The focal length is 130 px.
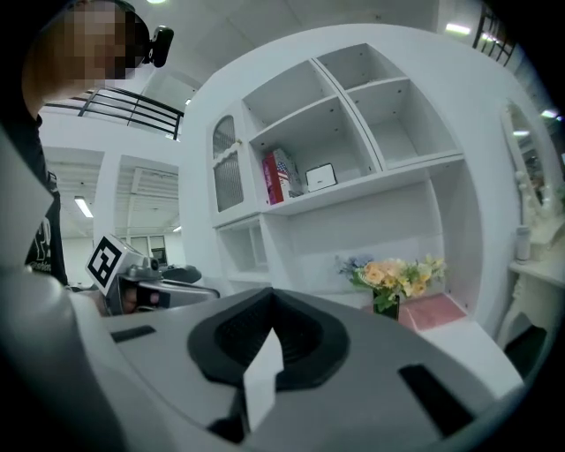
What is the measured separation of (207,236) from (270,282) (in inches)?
33.04

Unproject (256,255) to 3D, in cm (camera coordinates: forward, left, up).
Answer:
(79.3, 12.6, -18.3)

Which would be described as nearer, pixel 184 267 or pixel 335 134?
pixel 335 134

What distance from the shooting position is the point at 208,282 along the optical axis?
111.1 cm

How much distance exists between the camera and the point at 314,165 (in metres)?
0.614

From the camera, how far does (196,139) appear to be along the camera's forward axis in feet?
4.096

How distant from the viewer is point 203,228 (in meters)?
1.116

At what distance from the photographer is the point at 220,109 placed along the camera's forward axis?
1014 mm

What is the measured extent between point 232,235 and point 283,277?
35.1 centimetres

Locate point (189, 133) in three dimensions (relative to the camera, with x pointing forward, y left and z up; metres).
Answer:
(1.390, 1.175, 1.226)

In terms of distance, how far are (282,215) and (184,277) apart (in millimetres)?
775

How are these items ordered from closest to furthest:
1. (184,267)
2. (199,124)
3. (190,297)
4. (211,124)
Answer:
(190,297), (211,124), (184,267), (199,124)

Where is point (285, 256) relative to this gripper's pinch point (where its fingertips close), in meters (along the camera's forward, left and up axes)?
(0.469, -0.043, -0.083)

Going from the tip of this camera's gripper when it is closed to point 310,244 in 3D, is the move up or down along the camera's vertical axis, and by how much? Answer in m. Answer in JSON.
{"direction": "down", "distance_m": 0.040}

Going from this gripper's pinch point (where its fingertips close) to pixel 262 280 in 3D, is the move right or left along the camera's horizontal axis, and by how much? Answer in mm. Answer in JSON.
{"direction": "left", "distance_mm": 50}

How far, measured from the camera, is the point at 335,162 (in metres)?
0.564

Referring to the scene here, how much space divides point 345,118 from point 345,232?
1.528ft

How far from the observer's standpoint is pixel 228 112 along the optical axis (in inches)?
22.51

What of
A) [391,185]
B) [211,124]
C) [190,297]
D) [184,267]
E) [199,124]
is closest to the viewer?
[190,297]

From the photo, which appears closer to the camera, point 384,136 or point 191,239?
point 384,136

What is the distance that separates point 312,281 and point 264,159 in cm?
63.5

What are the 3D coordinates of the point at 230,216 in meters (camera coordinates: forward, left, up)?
(0.548, 0.196, 0.036)

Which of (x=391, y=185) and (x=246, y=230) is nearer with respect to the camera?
(x=391, y=185)

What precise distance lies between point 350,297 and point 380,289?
0.288 m

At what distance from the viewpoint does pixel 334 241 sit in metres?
0.591

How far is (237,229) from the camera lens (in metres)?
0.678

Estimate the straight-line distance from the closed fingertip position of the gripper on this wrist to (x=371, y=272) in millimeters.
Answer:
317
